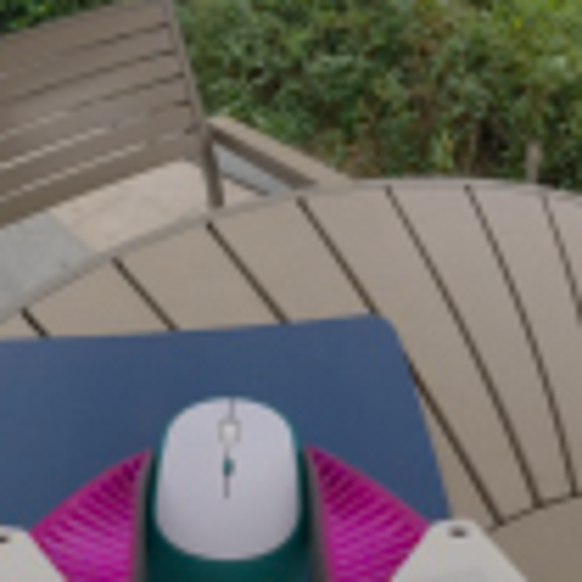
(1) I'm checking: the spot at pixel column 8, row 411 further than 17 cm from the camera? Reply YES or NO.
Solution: YES
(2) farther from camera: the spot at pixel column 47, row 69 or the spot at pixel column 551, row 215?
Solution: The spot at pixel column 47, row 69
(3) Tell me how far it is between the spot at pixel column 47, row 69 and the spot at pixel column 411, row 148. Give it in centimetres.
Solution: 131.2 cm
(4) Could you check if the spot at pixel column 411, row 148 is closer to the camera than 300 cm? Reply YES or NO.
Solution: YES
